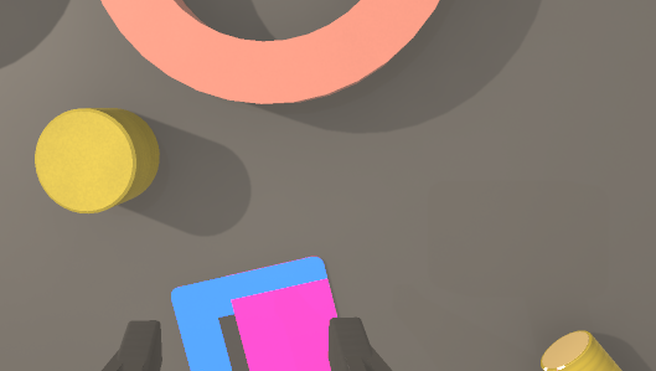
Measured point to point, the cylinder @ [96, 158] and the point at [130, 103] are 3.2 cm apart.
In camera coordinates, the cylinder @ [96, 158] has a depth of 20.3 cm.
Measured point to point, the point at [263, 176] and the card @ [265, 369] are 6.6 cm apart.
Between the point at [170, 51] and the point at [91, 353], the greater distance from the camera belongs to the point at [91, 353].
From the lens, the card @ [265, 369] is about 23.7 cm away.
